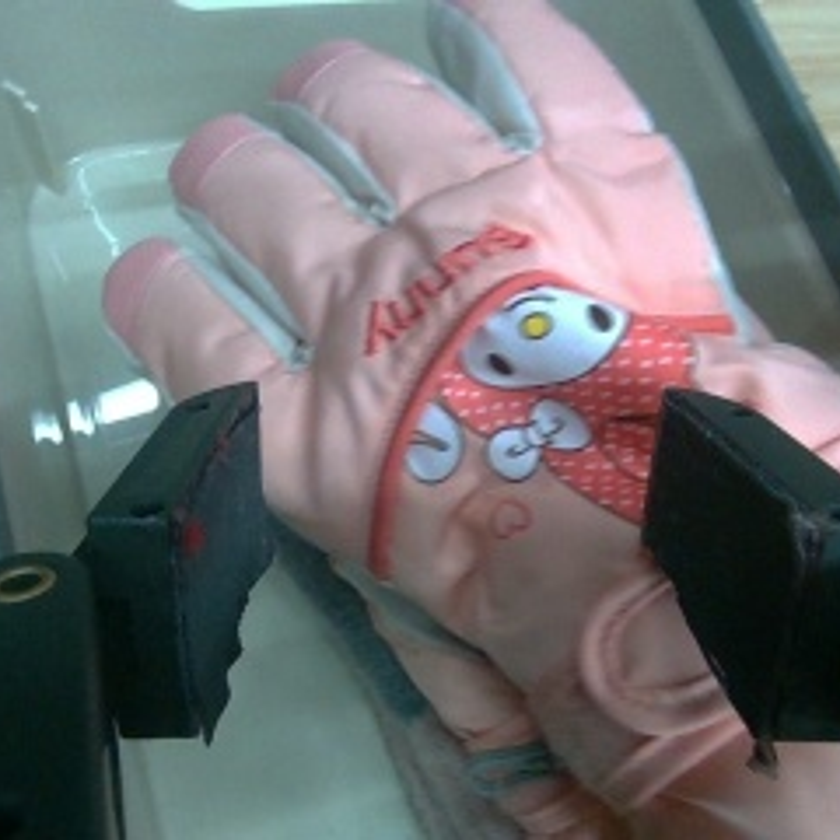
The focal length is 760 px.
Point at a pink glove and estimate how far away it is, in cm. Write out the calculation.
Position in the image: (456, 288)
Edges: (380, 629), (729, 295)
Span in pixels = √((729 − 380)² + (629 − 295)²) = 483 px
Actual span ≈ 8.2 cm
Depth = focal length × actual span ÷ span in pixels = 760 × 8.2 ÷ 483 = 12.9 cm
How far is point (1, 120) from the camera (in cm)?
18.0
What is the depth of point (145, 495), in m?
0.074
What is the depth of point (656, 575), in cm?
9.6
